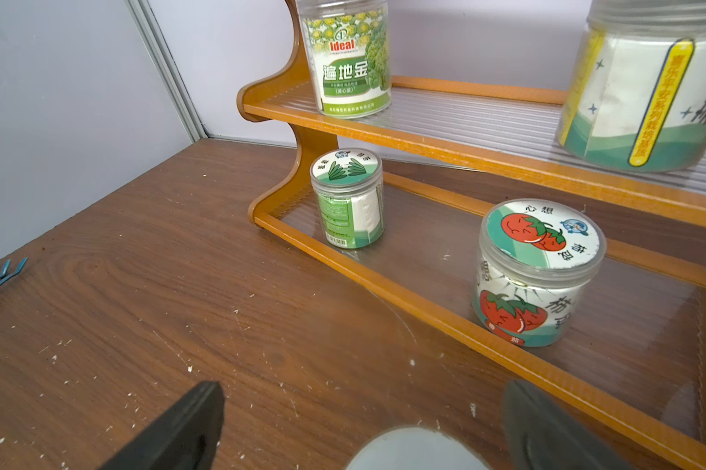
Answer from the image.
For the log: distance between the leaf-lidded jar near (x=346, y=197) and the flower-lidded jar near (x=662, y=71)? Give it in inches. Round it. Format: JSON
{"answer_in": 9}

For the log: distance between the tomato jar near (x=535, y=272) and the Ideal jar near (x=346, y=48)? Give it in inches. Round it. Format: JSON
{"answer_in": 9}

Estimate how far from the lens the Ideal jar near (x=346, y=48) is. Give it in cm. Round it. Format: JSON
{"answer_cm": 27}

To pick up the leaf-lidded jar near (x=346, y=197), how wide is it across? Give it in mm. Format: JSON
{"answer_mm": 73}

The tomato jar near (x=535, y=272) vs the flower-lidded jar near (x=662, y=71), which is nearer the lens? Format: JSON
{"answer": "flower-lidded jar"}

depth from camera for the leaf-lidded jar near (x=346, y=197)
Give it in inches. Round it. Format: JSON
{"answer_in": 13}

